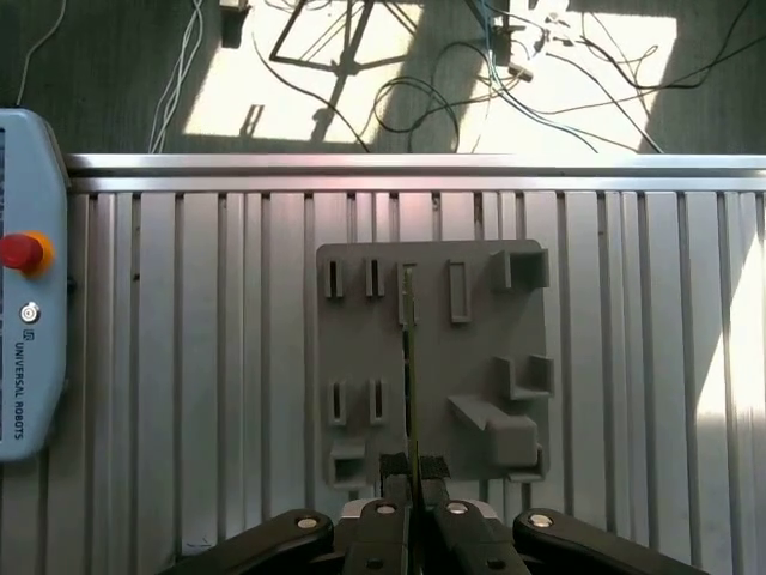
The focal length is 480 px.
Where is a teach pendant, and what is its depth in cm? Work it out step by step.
Pixel: (25, 301)
Opposite edges: (34, 113), (34, 453)
Size in the image = 453 − 113 = 340 px
True size ≈ 28.3 cm
Depth = focal length × true size / size in the image = 480 × 28.3 / 340 = 40.0 cm
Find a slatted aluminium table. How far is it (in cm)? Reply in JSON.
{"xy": [214, 395], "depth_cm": 42.6}
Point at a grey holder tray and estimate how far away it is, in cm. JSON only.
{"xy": [480, 359], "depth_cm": 42.8}
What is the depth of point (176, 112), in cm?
128.4
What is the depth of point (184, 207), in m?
0.433
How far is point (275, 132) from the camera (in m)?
1.295
